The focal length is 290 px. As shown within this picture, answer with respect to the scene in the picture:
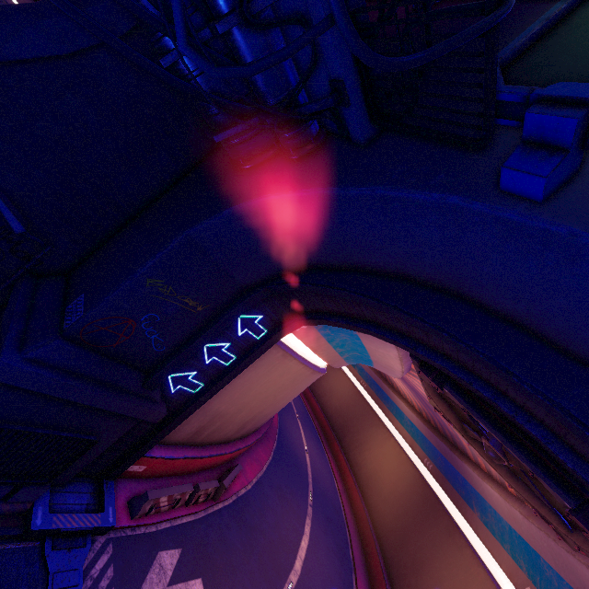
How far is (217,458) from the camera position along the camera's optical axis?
15172 millimetres

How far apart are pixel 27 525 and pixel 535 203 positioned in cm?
1277

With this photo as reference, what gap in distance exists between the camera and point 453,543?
20.2 m

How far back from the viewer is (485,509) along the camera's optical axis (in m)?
19.1

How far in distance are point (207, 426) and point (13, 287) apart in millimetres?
8839

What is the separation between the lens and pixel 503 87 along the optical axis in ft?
11.3

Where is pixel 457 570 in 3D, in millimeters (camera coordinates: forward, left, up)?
(18312, -10158, -17139)

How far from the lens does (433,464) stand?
88.2ft

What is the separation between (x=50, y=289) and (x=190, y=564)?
11052 millimetres

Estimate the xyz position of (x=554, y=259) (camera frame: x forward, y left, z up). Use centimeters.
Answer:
(346, -306, 42)

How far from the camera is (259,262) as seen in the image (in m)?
7.94

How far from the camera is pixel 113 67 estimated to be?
6.95 metres

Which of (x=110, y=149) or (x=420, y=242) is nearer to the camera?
(x=420, y=242)

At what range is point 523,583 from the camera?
14352 millimetres

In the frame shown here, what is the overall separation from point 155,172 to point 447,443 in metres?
27.6

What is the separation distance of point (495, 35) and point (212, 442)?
54.4 ft

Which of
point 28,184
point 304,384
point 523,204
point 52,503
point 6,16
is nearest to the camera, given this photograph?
point 523,204

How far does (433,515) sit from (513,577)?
29.3 feet

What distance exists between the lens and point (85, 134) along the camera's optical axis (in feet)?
24.2

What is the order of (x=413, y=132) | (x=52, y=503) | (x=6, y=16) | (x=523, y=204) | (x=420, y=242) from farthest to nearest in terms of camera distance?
(x=52, y=503) > (x=6, y=16) > (x=420, y=242) > (x=413, y=132) > (x=523, y=204)

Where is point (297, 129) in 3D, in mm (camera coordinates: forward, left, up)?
(5832, -64, 3271)

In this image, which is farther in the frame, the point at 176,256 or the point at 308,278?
the point at 308,278
